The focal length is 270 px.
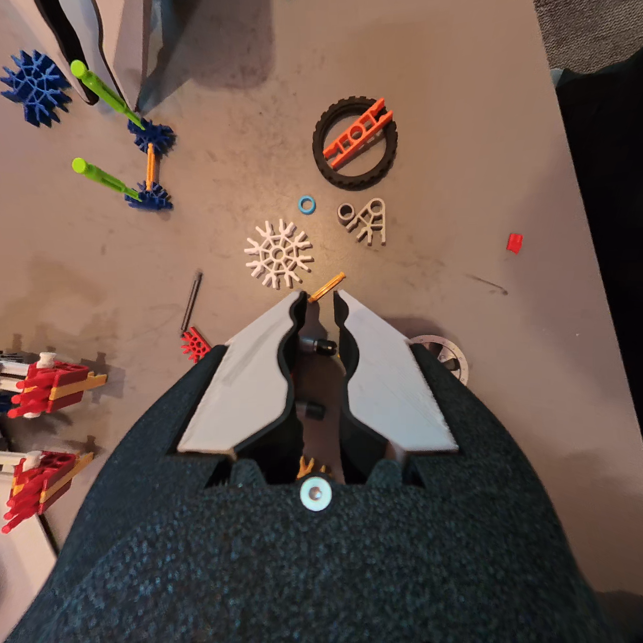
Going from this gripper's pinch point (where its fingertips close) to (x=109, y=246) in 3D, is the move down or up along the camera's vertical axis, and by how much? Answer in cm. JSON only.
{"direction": "up", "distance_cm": 3.0}

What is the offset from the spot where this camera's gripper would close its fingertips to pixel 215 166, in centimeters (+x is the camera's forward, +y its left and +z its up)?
(0.3, 6.1, 7.4)

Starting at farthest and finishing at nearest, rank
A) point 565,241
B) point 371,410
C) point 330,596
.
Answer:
point 565,241 > point 371,410 > point 330,596

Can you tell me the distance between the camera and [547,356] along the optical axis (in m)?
0.149

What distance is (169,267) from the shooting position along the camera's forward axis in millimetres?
162

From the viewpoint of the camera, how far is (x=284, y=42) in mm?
147

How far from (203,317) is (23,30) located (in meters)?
0.195

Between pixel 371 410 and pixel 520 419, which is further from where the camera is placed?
pixel 520 419

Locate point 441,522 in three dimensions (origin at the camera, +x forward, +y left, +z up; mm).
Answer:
(47, -21, -35)

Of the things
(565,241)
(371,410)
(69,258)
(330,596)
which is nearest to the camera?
(330,596)

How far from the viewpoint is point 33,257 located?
6.58 inches

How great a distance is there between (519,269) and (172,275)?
7.80 inches

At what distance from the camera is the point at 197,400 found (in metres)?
0.075

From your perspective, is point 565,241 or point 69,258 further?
point 69,258

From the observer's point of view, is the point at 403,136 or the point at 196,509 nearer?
the point at 196,509

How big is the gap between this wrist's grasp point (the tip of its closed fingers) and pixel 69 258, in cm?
15.7

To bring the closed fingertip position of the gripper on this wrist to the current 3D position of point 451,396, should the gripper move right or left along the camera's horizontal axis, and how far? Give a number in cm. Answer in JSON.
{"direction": "right", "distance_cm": 3.6}

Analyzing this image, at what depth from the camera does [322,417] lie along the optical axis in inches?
6.07

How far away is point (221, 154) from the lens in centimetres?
15.4

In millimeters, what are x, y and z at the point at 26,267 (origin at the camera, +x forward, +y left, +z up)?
(168, 184, 33)

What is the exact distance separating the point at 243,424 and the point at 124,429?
6.05 inches

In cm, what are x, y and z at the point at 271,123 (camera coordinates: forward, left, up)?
(15.1, 2.8, 11.1)

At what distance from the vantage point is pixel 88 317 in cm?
16.8

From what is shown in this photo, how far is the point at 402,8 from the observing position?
0.463 feet

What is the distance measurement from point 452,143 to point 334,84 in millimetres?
72

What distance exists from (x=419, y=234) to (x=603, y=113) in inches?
5.33

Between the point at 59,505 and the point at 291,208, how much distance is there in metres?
0.245
